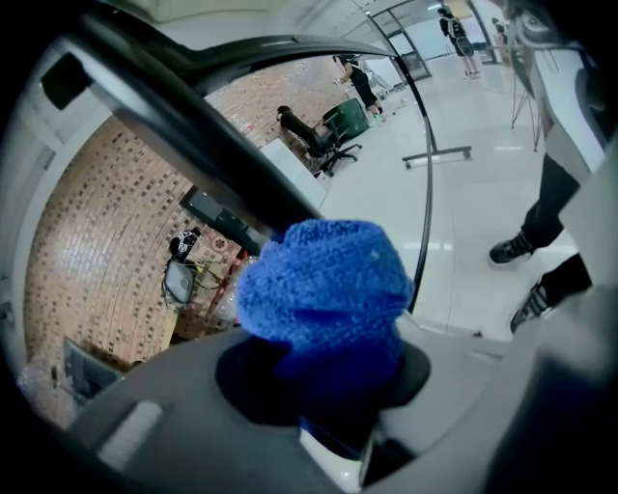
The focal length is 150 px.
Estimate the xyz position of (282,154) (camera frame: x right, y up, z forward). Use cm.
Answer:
(-30.8, 83.6, 121.0)

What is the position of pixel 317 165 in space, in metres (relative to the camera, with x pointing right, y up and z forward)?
(0.023, 1.176, 2.000)

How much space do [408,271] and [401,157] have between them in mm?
1108

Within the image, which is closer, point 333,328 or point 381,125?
point 333,328

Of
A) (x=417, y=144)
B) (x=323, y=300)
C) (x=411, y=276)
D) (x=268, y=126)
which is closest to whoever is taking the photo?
(x=323, y=300)

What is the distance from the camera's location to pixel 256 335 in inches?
3.01

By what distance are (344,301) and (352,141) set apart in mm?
2811

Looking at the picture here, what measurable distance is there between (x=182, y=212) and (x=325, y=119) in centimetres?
249.6

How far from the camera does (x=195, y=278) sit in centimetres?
77.2

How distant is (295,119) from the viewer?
1294 mm

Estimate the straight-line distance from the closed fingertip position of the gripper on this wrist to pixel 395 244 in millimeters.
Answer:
789

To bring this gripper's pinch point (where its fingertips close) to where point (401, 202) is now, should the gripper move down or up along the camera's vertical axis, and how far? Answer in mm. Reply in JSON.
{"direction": "up", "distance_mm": 341}

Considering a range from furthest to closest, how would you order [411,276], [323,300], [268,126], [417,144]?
[268,126] > [417,144] > [411,276] > [323,300]

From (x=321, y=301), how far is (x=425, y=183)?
1.139 m

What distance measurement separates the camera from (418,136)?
1122 millimetres

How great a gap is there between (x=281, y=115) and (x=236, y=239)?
4.811 feet

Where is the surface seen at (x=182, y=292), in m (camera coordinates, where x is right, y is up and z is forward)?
(-0.780, -0.283, 0.661)

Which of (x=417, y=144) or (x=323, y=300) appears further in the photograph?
(x=417, y=144)

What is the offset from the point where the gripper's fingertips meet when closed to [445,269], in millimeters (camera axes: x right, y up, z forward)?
(573, -58, 412)

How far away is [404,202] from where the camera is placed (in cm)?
86.5

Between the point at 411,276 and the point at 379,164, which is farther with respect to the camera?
the point at 379,164

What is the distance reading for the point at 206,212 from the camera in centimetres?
81.0

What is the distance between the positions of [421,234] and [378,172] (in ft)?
2.724

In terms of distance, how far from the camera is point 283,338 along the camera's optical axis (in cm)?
7.5

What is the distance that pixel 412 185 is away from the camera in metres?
0.877

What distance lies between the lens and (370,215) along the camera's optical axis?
1008 mm

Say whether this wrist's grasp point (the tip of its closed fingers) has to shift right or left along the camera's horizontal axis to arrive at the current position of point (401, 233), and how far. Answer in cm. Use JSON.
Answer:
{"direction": "right", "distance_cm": 48.5}
